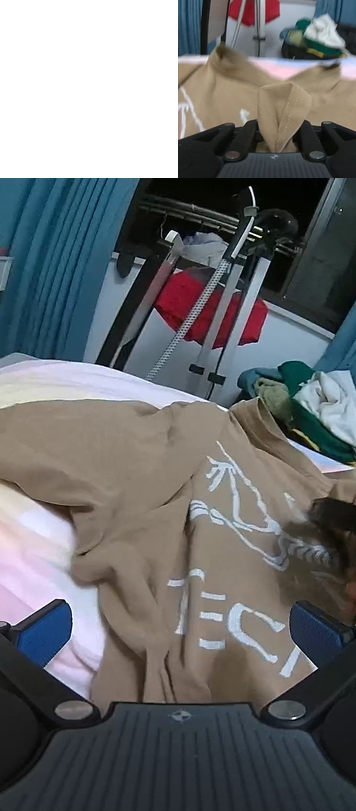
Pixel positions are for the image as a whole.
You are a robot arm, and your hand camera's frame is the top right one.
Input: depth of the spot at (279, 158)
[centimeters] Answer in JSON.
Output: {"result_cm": 5.7}
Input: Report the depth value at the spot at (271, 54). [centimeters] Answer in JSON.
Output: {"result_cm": 146.9}
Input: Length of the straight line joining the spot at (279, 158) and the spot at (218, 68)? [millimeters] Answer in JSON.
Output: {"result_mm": 217}
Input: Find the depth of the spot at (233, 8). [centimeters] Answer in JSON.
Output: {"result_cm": 96.6}
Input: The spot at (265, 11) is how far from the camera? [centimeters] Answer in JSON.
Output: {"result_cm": 80.9}
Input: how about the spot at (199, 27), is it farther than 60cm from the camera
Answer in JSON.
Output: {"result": true}
